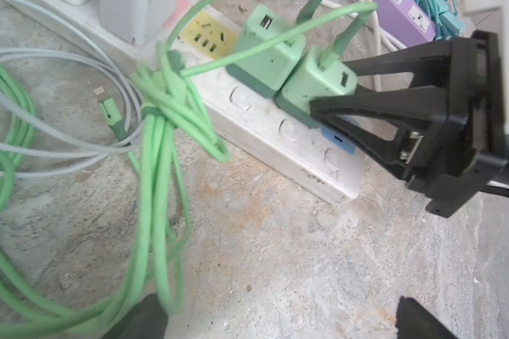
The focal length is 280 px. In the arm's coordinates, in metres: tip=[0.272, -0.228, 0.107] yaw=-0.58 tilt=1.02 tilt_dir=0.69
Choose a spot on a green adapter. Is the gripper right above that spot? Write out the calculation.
Green adapter: pixel (262, 72)
Where the gripper would land: (208, 308)
Gap right in the image ≈ 0.009 m
Gap up in the image ≈ 0.135 m
Image right, in the arm's axes = (cos(yaw), sin(yaw)) = (cos(-0.58), sin(-0.58)) = (0.836, -0.548)
Image up, in the arm's axes = (-sin(yaw), cos(yaw)) = (0.548, 0.836)
Move = gap right × image right + gap up × image up = 0.009 × (0.836, -0.548) + 0.135 × (0.548, 0.836) = (0.082, 0.108) m
New position = tip + move = (0.272, -0.228) + (0.082, 0.108) = (0.354, -0.120) m
Distance to move = √(0.082² + 0.108²) = 0.136 m
Lined up (within 0.02 m)? 0.136 ≥ 0.02, so no
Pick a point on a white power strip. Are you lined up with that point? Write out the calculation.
White power strip: pixel (251, 122)
Where the gripper would land: (208, 308)
Gap right in the image ≈ 0.011 m
Gap up in the image ≈ 0.110 m
Image right, in the arm's axes = (cos(yaw), sin(yaw)) = (cos(-0.58), sin(-0.58)) = (0.836, -0.548)
Image up, in the arm's axes = (-sin(yaw), cos(yaw)) = (0.548, 0.836)
Move = gap right × image right + gap up × image up = 0.011 × (0.836, -0.548) + 0.110 × (0.548, 0.836) = (0.069, 0.086) m
New position = tip + move = (0.272, -0.228) + (0.069, 0.086) = (0.341, -0.142) m
Distance to move = √(0.069² + 0.086²) = 0.110 m
Lined up (within 0.02 m)? 0.110 ≥ 0.02, so no
